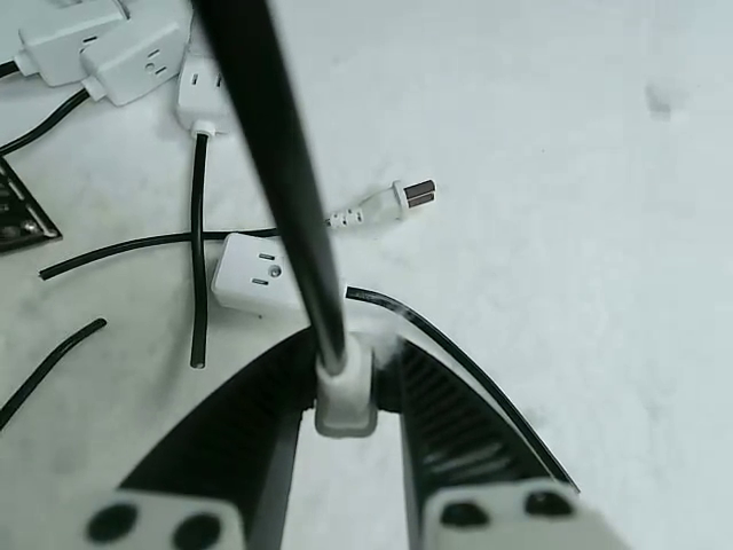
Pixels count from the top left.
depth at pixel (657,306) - 24.8 centimeters
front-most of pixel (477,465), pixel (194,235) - Pixel (477,465)
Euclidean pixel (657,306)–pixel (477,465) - 20.0 centimeters
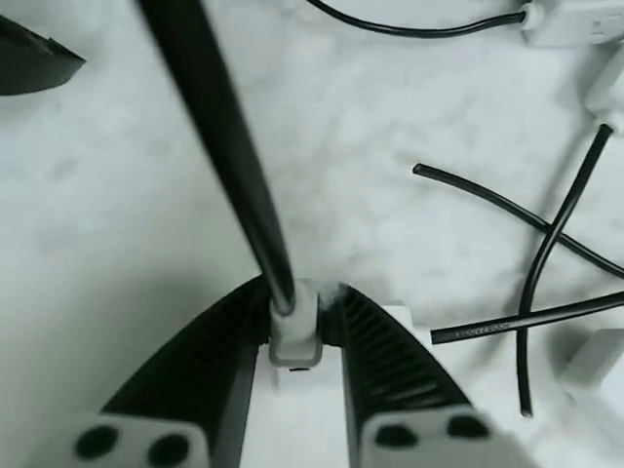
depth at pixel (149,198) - 16.8 centimeters
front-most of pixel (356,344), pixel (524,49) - Pixel (356,344)
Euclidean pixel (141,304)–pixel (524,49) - 19.4 centimeters
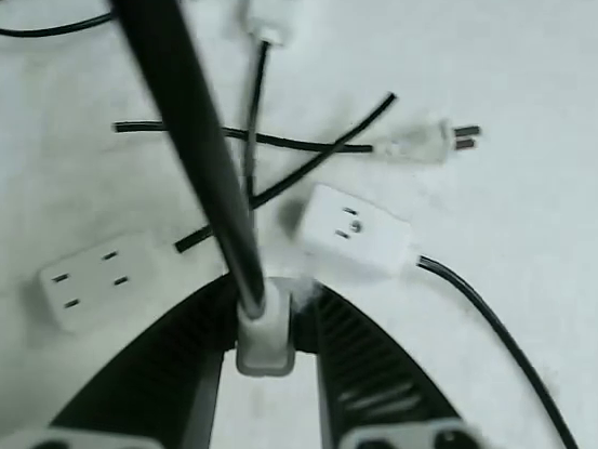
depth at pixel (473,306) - 23.1 centimeters
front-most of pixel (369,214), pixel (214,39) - Pixel (369,214)
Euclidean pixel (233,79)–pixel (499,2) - 16.4 centimeters
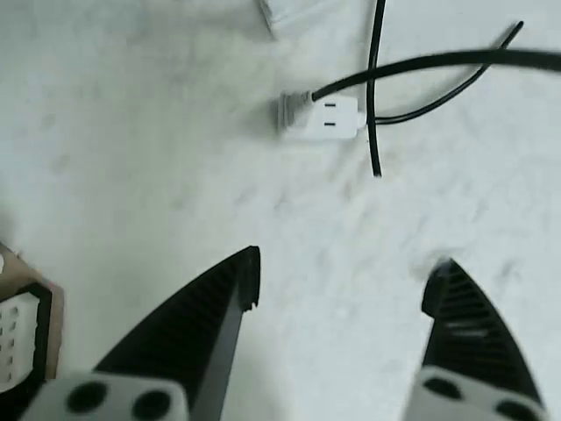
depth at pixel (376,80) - 25.6 centimeters
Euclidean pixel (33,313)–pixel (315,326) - 17.5 centimeters
